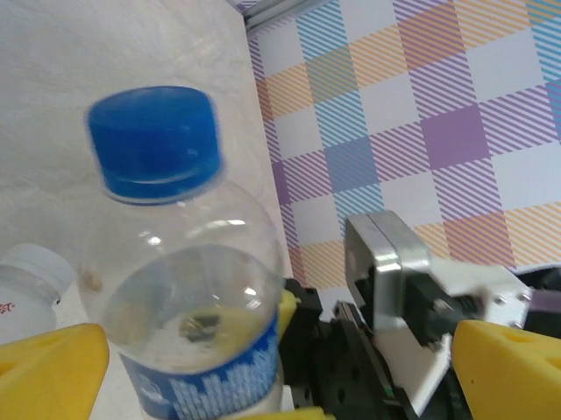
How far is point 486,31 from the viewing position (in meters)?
0.54

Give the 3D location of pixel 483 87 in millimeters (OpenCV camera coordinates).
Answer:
(331, -196, 542)

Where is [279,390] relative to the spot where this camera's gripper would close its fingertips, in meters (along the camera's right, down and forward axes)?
(0.001, 0.044, 0.057)

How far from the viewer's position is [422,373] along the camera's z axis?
0.472ft

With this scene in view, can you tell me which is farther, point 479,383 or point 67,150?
point 67,150

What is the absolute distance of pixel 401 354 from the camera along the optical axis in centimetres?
15.5

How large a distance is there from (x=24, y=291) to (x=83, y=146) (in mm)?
151

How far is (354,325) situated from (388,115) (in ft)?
1.67

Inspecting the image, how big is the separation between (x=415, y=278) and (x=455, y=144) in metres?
0.52

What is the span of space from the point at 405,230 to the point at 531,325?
79 mm

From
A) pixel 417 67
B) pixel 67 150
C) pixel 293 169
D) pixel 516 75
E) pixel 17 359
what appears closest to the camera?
pixel 17 359

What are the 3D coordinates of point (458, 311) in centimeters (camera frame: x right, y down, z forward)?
(6.3, 3.5, 11.8)

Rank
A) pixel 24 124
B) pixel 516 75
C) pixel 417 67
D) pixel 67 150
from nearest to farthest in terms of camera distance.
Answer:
pixel 24 124
pixel 67 150
pixel 516 75
pixel 417 67

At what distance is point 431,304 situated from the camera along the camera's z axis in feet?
0.39

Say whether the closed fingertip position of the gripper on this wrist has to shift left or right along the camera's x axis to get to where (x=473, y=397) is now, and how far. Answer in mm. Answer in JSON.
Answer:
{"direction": "right", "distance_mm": 48}

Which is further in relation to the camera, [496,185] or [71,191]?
[496,185]

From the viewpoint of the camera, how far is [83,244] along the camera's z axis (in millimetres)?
274

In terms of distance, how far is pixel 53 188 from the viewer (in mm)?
261

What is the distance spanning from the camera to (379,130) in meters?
0.61

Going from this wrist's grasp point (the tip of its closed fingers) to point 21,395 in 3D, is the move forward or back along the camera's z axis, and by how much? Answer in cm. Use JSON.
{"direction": "back", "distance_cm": 2.9}

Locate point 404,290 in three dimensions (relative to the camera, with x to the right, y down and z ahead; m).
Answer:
(0.050, 0.031, 0.134)

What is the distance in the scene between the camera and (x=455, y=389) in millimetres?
166

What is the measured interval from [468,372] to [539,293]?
0.10 metres

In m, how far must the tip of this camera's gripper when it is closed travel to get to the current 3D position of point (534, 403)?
0.06

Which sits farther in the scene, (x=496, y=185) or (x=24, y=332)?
(x=496, y=185)

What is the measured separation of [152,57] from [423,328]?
39.7 cm

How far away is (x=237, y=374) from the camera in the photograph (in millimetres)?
113
